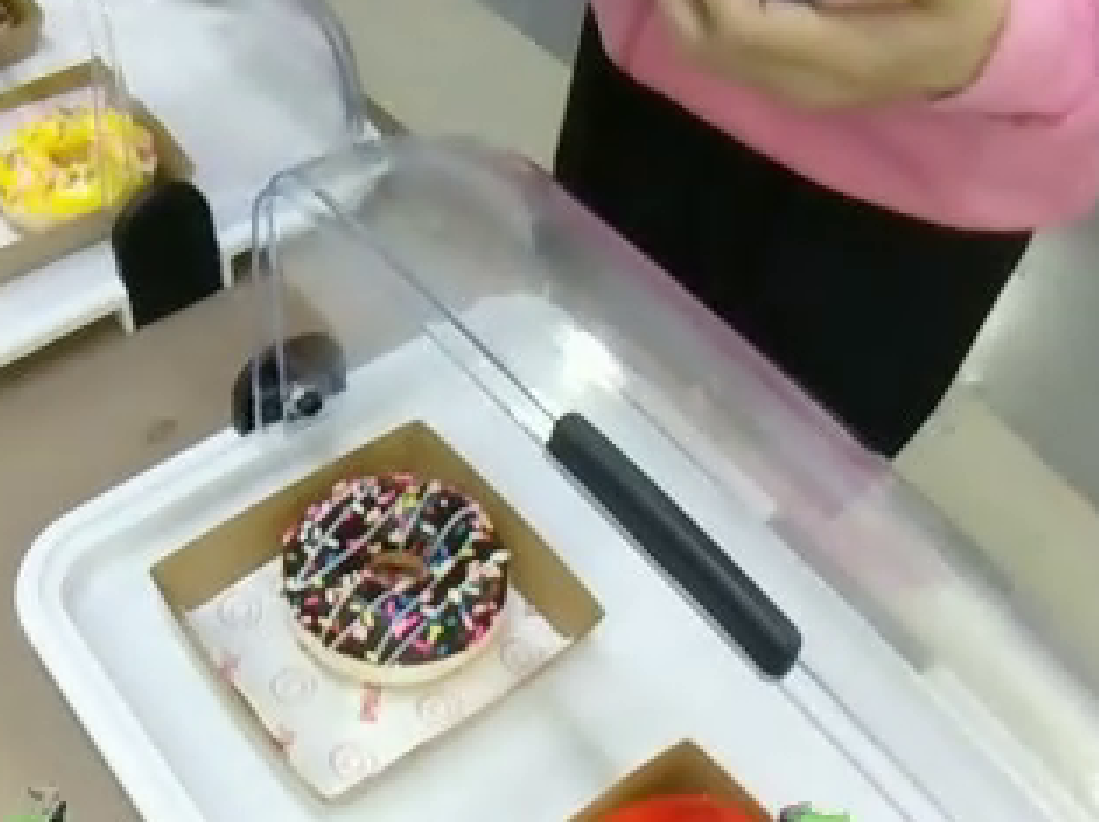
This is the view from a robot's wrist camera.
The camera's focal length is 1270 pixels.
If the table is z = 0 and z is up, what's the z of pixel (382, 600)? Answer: It's 41 mm up.
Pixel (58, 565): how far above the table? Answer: Its height is 24 mm.
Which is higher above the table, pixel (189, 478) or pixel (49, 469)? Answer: It's pixel (189, 478).
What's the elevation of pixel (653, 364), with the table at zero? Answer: Its height is 179 mm.
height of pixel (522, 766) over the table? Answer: It's 0 mm up.
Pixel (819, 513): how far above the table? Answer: It's 179 mm up.
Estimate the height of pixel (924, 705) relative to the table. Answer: It's 178 mm up.
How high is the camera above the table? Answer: The camera is at 465 mm.
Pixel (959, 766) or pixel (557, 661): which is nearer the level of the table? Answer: It's pixel (557, 661).
